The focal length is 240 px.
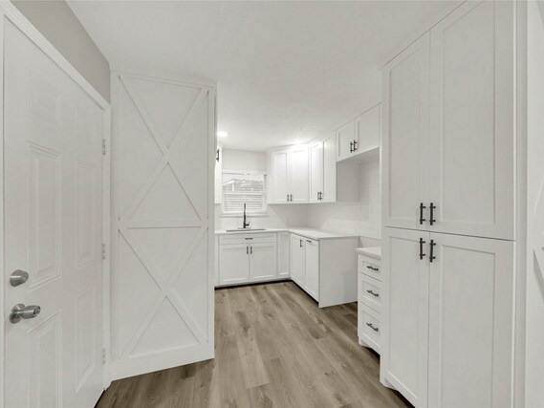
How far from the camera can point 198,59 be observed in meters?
1.85

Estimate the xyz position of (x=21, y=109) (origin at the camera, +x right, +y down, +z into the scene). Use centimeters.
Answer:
(-100, -38, 103)

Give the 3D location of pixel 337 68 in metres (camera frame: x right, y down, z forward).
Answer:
(0.52, -1.07, 1.88)

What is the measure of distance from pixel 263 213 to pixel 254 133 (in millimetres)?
1687

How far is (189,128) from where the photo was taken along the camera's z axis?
2.11 metres

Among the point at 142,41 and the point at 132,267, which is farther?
the point at 132,267

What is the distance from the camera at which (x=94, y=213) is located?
1.70m

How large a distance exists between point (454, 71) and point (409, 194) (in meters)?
0.72

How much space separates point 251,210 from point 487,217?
152 inches

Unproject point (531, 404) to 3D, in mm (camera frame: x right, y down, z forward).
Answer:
(1149, 889, 1005)

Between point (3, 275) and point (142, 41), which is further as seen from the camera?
point (142, 41)

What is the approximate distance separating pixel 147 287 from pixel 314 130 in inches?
109

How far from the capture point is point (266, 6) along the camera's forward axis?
4.33 feet

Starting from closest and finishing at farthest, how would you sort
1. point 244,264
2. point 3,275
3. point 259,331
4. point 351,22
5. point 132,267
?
1. point 3,275
2. point 351,22
3. point 132,267
4. point 259,331
5. point 244,264

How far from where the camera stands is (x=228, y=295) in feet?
12.0

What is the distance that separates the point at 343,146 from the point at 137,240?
99.4 inches

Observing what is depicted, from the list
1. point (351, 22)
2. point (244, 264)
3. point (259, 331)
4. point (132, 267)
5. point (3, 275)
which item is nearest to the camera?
point (3, 275)

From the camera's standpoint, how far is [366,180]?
3.31 m

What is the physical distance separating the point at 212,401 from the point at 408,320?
4.76 ft

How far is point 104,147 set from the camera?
1.85m

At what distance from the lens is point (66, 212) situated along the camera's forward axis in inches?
53.5

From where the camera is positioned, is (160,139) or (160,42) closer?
(160,42)

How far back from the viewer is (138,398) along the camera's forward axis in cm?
175
